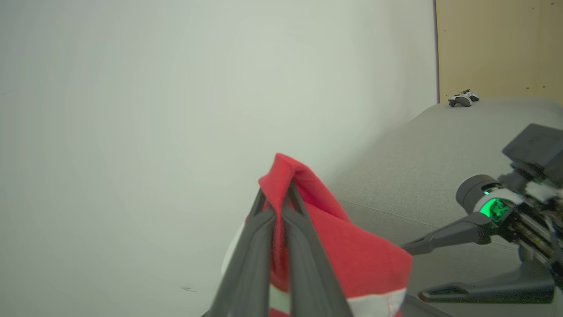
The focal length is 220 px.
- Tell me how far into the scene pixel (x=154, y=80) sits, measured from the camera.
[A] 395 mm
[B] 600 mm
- B
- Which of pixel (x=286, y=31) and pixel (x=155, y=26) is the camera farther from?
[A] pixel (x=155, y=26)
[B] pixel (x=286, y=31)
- B
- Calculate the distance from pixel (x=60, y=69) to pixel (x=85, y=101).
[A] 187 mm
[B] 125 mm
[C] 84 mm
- C
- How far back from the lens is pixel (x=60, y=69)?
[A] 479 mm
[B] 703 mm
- A
